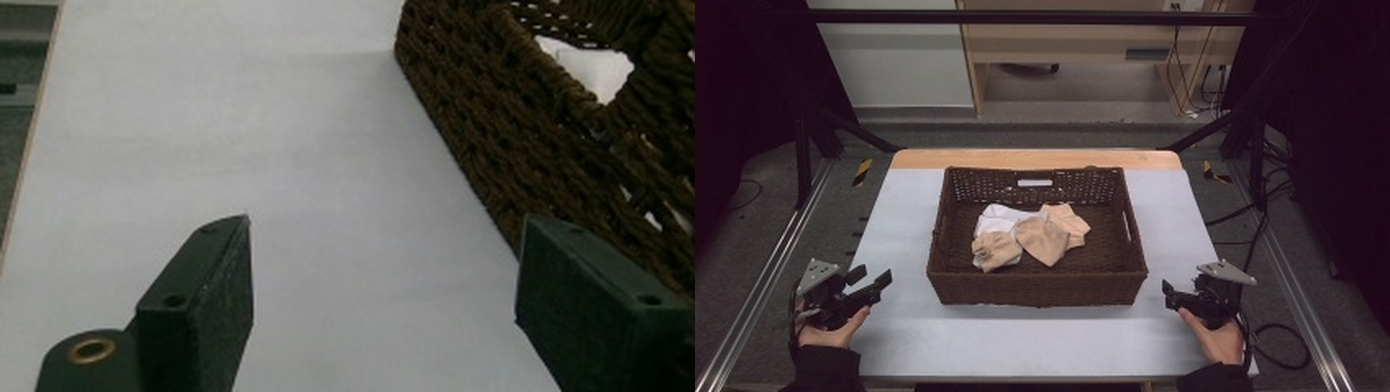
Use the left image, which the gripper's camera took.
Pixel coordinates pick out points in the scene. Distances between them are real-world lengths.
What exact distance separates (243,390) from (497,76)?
17.0 cm

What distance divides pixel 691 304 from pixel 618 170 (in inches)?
1.90

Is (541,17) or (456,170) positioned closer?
(456,170)

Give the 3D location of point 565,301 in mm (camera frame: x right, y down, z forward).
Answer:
(37, 18, 86)

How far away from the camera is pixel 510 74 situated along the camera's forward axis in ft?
0.74

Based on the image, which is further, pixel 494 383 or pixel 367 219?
pixel 367 219

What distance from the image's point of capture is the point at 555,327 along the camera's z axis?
0.09m

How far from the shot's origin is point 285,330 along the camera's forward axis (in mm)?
182

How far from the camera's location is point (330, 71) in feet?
1.02

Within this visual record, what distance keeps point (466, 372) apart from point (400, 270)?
1.90 inches

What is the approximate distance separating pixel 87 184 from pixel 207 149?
5.5 centimetres

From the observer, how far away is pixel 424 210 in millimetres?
240

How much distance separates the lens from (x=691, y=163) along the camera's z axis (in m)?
0.15

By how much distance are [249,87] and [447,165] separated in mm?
116

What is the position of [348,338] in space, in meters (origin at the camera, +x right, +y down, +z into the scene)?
(0.000, 0.052, 0.184)

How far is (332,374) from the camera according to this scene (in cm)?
17.3

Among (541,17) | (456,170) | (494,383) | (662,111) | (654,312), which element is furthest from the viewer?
(541,17)

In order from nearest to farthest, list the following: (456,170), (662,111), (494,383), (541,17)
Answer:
(662,111) → (494,383) → (456,170) → (541,17)

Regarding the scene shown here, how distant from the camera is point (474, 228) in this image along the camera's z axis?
23.6cm

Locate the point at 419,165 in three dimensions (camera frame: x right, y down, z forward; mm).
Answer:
(36, -15, 262)

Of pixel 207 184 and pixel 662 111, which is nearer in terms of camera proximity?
pixel 662 111

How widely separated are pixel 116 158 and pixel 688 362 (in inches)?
8.80

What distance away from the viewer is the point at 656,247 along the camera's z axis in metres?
0.17
